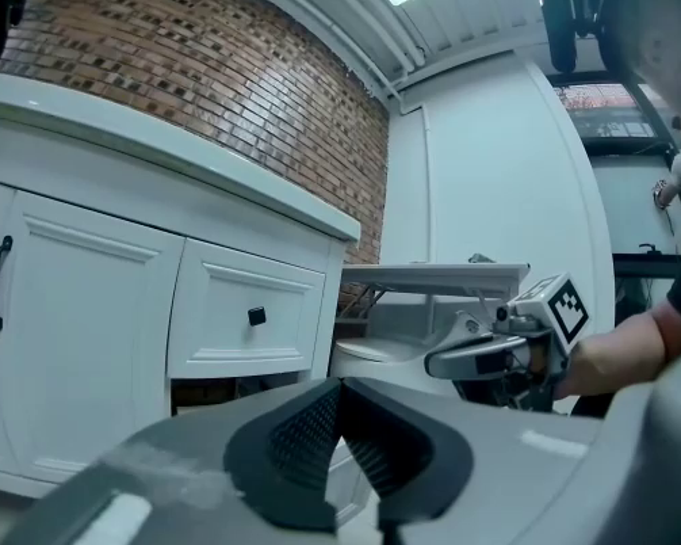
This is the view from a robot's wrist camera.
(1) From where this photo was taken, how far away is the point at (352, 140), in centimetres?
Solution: 120.7
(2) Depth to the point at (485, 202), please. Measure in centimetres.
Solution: 99.8
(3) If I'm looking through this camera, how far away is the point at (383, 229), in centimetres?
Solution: 140.0
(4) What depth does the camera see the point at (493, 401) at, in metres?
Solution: 0.201
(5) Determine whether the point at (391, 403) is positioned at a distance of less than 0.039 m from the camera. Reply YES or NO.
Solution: NO
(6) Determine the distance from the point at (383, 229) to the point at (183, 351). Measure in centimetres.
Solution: 133.4
